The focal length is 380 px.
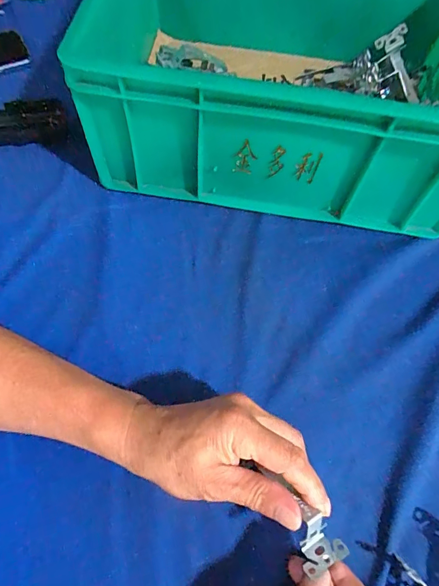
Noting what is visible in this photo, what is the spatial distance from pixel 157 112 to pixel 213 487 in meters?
0.31

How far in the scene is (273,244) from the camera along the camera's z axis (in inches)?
16.89

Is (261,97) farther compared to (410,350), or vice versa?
(410,350)

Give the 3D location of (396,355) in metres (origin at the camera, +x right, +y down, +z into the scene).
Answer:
(0.167, 0.061, 0.365)

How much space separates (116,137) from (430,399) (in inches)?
15.14

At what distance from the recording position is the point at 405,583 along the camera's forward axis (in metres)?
0.27

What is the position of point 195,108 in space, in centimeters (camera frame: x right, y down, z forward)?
(-2.2, -15.7, 34.1)

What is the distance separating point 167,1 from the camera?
0.53 meters

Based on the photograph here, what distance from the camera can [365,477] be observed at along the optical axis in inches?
12.30

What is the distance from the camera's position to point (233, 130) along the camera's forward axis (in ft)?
1.18

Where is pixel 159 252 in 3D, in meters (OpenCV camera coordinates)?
(-0.069, -0.044, 0.431)

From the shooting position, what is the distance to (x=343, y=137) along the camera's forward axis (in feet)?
1.15

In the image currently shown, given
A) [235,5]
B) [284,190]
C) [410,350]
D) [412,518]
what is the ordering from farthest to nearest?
[235,5] > [284,190] > [410,350] > [412,518]

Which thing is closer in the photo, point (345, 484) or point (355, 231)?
point (345, 484)

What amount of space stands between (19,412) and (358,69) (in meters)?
0.49

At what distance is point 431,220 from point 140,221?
31.7 centimetres

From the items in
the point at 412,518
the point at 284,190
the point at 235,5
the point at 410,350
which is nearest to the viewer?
the point at 412,518

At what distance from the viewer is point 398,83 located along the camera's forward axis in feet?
1.53

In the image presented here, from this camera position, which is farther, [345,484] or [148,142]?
[148,142]

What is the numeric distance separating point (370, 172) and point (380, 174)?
1.0 cm

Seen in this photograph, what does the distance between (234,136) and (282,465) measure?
0.940 ft

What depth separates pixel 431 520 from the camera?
0.30 meters

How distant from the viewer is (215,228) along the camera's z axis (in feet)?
1.44
